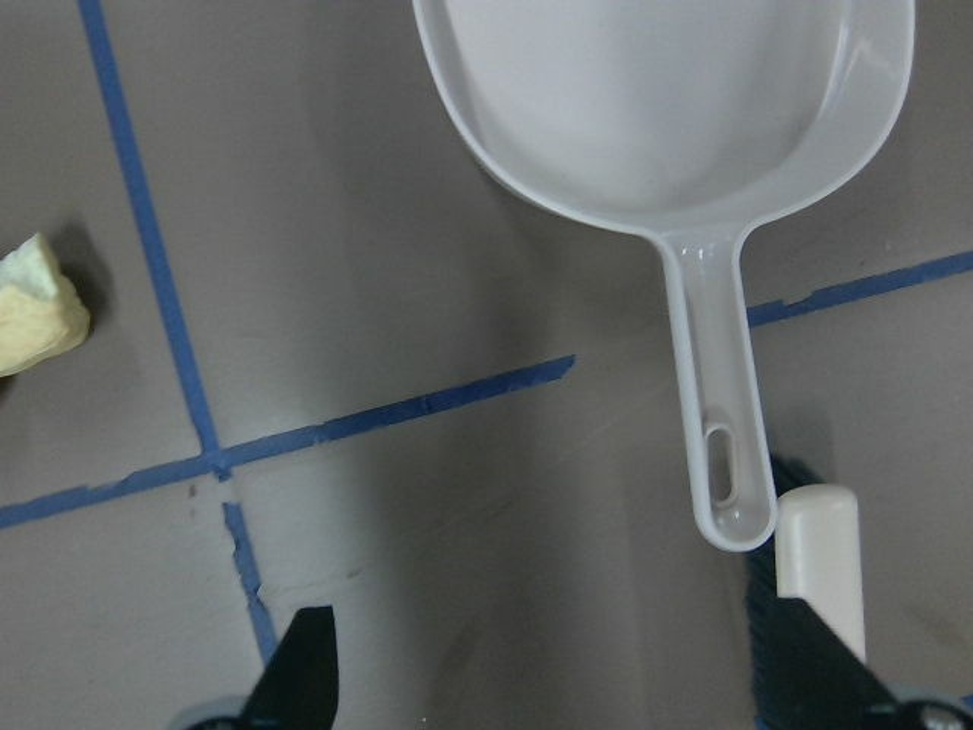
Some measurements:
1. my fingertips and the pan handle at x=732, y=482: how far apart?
Roughly 6.0 inches.
